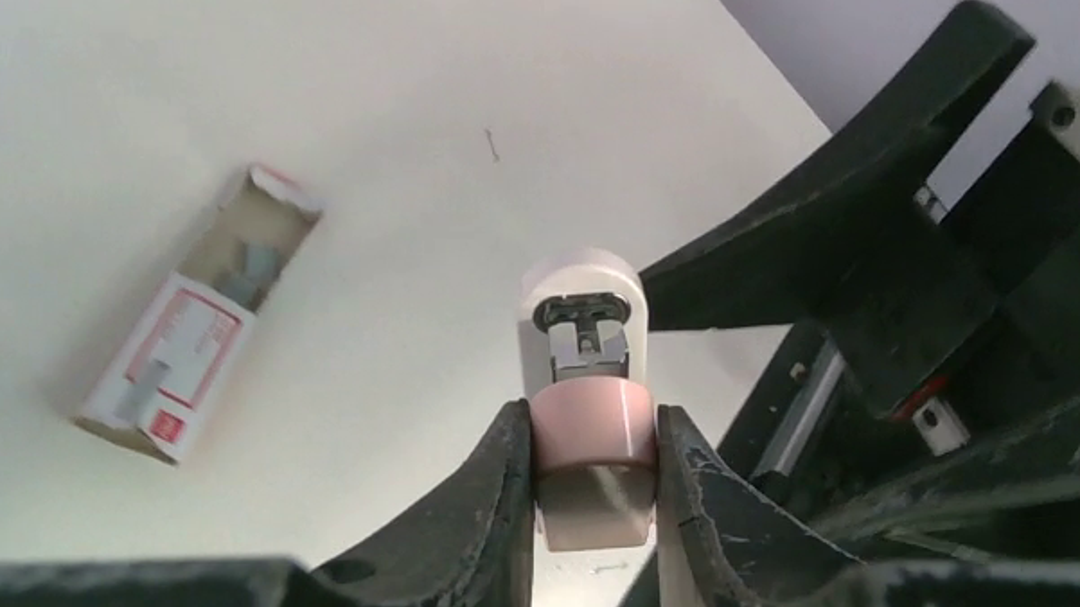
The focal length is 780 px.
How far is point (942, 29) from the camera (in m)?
0.194
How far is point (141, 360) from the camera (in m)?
0.290
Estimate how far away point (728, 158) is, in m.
0.567
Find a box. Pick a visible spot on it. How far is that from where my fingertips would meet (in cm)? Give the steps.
Where the fingertips would meet: at (599, 423), depth ~ 14.9 cm
Box: at (162, 385), depth ~ 29.1 cm
Forward = object depth - fingertip depth = 29.1 - 14.9 = 14.2 cm
Right of the fingertips ~ -16.7 cm
Down from the fingertips ~ 0.2 cm
Distance = sqrt(forward**2 + right**2 + down**2) = sqrt(14.2**2 + (-16.7)**2 + 0.2**2) = 21.9 cm
